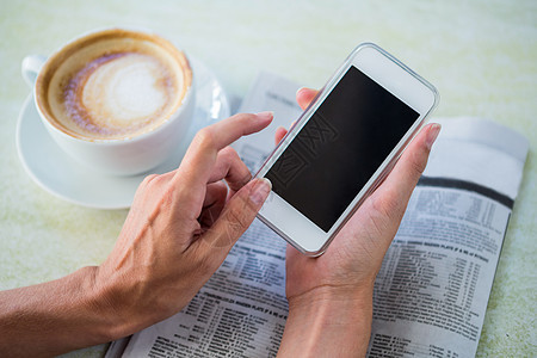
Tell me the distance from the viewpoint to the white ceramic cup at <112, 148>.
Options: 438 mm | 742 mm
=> 438 mm
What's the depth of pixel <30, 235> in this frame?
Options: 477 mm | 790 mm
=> 477 mm
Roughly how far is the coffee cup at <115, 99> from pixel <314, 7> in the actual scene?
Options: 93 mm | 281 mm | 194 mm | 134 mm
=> 194 mm
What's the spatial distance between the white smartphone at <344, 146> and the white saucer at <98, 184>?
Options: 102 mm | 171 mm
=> 171 mm
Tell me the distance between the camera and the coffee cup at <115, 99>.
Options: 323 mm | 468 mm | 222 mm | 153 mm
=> 468 mm
